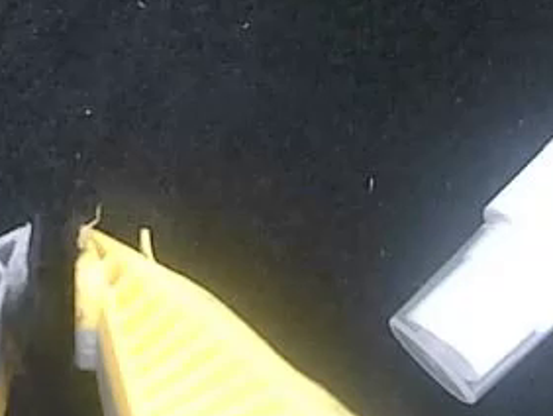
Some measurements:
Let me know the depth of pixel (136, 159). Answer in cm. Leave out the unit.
13.5

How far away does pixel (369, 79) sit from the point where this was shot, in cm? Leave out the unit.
14.8

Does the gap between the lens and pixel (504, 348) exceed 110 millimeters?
Yes.

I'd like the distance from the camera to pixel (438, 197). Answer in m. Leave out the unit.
0.151

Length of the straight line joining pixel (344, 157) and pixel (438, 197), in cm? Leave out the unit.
1.7

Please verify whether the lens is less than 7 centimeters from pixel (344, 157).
No.

